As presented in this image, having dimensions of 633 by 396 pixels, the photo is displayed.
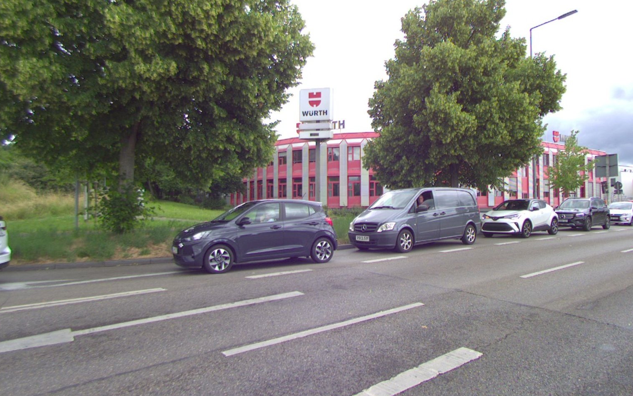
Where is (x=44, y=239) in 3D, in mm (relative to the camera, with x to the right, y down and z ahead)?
(-6825, 997, 10729)

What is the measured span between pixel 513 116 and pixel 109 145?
15027 millimetres

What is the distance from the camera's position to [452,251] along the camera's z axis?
35.6ft

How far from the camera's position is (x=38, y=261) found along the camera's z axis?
1007 cm

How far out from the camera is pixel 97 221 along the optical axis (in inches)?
499

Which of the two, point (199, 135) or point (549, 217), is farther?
point (549, 217)

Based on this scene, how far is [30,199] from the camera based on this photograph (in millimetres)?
27350

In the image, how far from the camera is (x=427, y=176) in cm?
1898

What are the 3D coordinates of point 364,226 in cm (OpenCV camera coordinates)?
(138, 79, 1165)

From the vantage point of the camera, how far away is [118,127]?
38.2 feet

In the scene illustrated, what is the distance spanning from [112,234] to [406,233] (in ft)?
27.6

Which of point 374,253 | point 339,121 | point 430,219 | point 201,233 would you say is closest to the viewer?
point 201,233

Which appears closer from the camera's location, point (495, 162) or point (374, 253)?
point (374, 253)

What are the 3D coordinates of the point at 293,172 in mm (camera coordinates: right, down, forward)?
(-2423, -2612, 43274)

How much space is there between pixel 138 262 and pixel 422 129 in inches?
516

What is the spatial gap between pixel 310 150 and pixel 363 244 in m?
32.5

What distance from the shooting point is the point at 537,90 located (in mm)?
17206

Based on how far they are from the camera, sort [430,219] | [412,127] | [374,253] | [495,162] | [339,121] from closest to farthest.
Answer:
1. [374,253]
2. [430,219]
3. [412,127]
4. [495,162]
5. [339,121]

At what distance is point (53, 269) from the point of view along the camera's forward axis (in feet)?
31.3

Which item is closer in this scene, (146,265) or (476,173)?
(146,265)

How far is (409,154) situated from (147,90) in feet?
41.4

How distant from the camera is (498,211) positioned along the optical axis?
16036mm

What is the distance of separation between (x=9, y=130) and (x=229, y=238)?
7384mm
